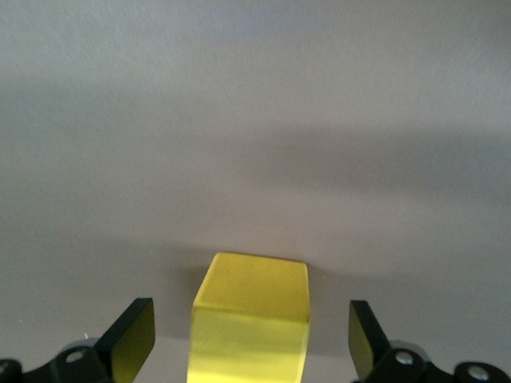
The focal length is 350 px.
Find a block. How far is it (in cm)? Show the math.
Position in the image: (250, 313)
Opposite edges: (191, 324), (307, 332)
Span in the image = √((307 − 191)² + (332 − 324)²) = 116 px
Physical span ≈ 4.8 cm
Distance from the camera = focal length × physical span ÷ span in the image = 350 × 4.8 ÷ 116 = 14.5 cm
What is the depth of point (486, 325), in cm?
19.3
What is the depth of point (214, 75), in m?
0.17
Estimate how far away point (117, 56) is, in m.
0.16
